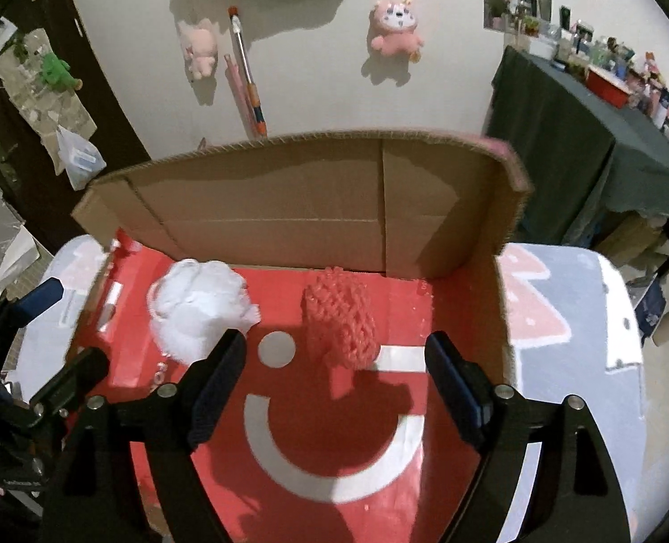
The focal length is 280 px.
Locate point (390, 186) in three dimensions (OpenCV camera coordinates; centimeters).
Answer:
(3.5, -5.2, 16.2)

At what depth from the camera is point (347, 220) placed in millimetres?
195

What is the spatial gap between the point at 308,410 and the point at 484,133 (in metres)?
1.28

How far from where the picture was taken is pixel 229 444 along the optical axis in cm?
18.3

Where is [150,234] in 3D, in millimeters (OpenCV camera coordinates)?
(-205, -40, 257)

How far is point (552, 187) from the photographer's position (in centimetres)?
54.8

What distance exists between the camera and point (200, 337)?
0.651ft

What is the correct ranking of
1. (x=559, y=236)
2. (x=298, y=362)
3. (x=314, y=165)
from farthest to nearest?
(x=559, y=236), (x=298, y=362), (x=314, y=165)

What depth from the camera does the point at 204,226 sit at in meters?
0.23

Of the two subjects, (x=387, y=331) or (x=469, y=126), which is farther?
(x=469, y=126)

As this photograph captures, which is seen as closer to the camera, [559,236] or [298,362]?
[298,362]

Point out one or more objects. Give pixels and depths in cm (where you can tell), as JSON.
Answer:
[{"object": "open cardboard box", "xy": [291, 208], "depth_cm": 19.6}, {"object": "red knobbly mesh ball", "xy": [341, 322]}, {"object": "white mesh bath puff", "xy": [200, 309]}]

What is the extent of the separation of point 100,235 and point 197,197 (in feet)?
0.50

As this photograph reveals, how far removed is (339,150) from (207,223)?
0.480ft

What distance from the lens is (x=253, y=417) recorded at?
195 mm

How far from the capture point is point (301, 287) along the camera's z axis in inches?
9.95

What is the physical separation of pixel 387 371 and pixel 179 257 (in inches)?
10.20

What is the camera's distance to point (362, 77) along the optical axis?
88.7 cm
